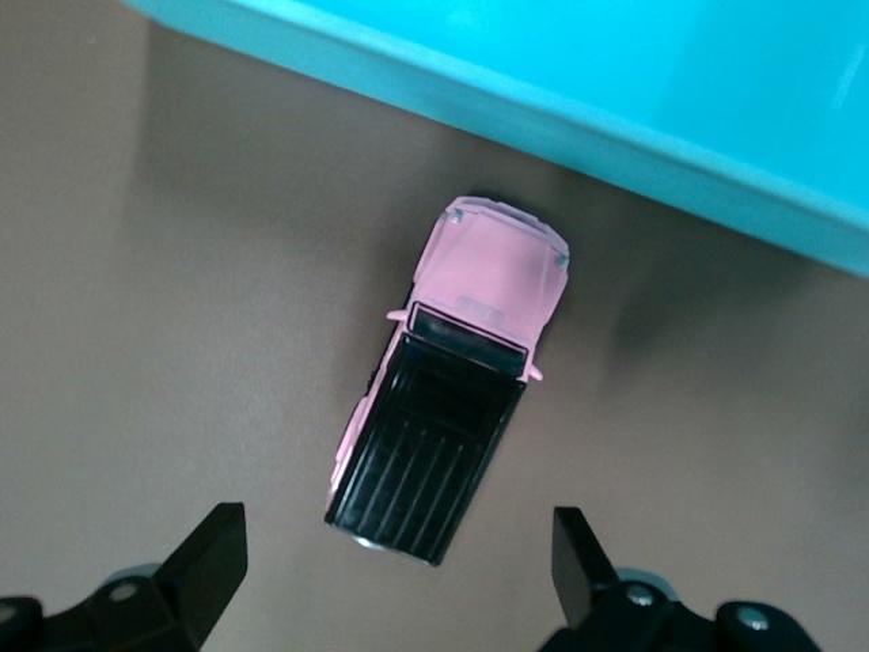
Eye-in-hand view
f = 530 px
Is the fingertip distance to the turquoise bin at (723, 109) shorter than 10 inches? Return JSON.
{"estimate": true}

